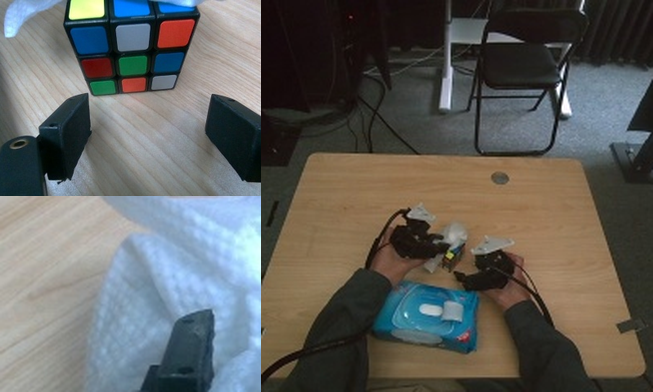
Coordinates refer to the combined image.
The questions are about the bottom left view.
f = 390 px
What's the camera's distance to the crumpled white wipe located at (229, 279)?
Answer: 9.9 centimeters
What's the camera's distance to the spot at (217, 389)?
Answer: 8.8 centimeters
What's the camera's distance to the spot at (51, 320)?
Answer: 18.3 centimeters
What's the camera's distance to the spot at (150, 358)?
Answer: 11.8 centimeters
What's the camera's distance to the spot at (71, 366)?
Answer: 17.1 centimeters
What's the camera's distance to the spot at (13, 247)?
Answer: 20.5 centimeters
